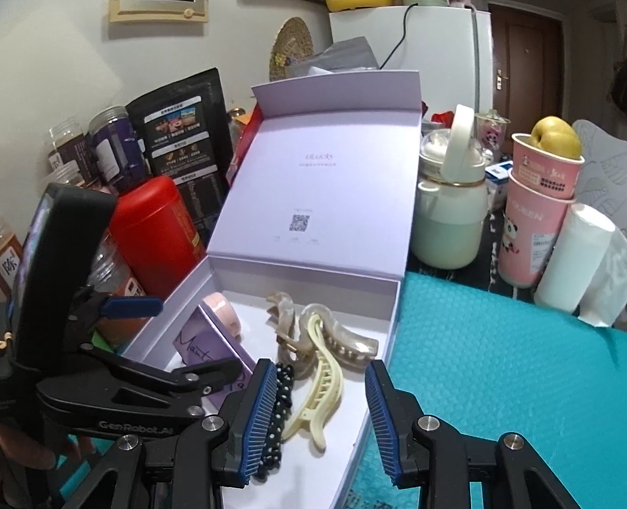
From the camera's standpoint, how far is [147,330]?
0.823ft

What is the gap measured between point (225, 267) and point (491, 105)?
879 mm

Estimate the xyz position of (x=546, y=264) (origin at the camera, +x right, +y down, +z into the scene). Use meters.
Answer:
(0.277, 0.003, 0.269)

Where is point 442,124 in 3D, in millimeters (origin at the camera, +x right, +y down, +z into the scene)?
(310, -327, 618)

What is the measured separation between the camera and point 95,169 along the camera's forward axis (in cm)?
31.9

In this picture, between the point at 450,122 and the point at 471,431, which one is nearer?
the point at 471,431

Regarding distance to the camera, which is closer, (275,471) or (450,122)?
(275,471)

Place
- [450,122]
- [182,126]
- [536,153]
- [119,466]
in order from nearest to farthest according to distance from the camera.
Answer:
[119,466] < [536,153] < [182,126] < [450,122]

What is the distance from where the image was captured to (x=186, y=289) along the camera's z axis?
30.4cm

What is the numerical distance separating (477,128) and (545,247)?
0.474 metres

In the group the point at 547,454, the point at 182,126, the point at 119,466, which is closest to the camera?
the point at 119,466

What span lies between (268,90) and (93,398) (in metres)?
0.399

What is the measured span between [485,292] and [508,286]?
6.1 centimetres

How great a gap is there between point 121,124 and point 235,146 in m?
0.163

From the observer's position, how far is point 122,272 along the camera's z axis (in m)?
0.288

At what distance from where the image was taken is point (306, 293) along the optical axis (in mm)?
303

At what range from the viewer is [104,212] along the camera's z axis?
9.2 centimetres

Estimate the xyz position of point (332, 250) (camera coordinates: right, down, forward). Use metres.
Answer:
(0.018, -0.003, 0.279)

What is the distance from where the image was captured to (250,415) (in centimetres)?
8.0

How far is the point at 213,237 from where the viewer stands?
1.112 ft

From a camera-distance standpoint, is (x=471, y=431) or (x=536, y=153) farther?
(x=536, y=153)

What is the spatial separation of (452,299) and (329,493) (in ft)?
0.742

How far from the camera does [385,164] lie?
0.299 meters
